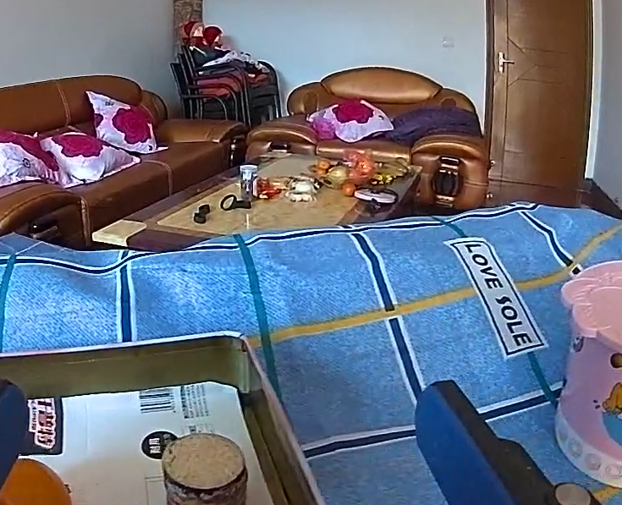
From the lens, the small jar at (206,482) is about 7 in away.
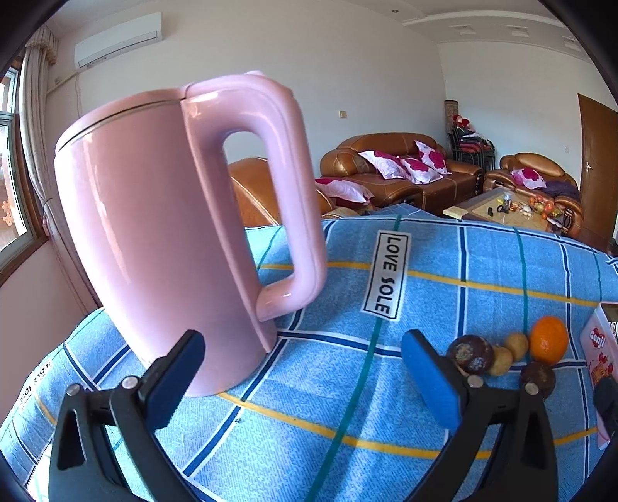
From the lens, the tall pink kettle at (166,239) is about 4 in away.
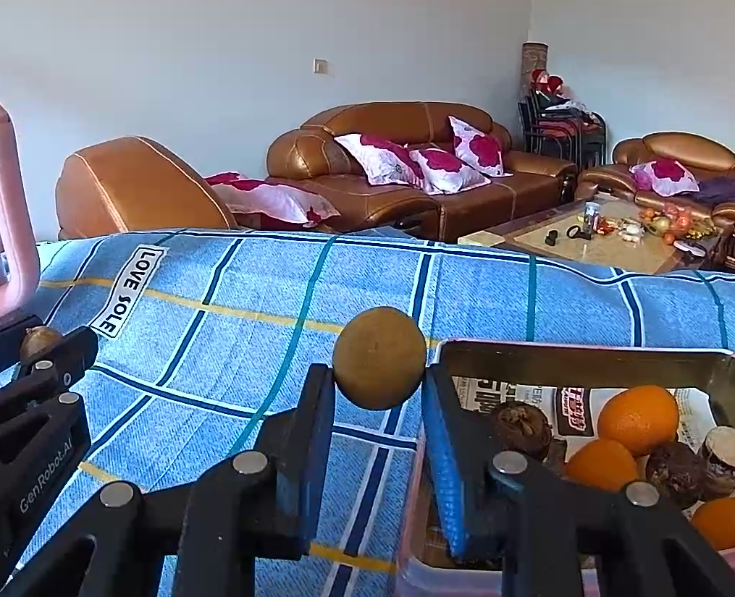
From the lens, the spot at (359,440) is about 10 in away.
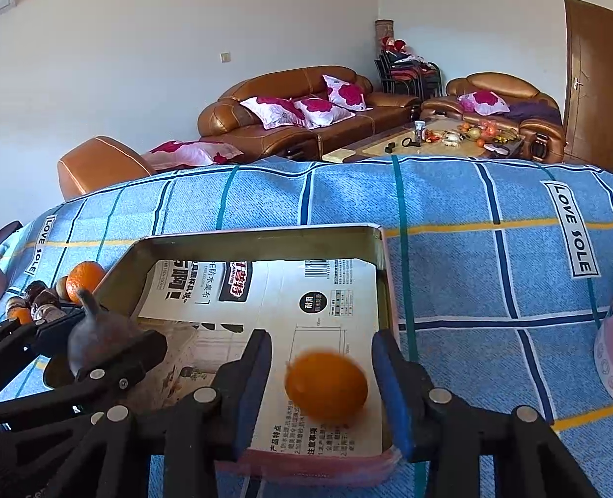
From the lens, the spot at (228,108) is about 85 in away.
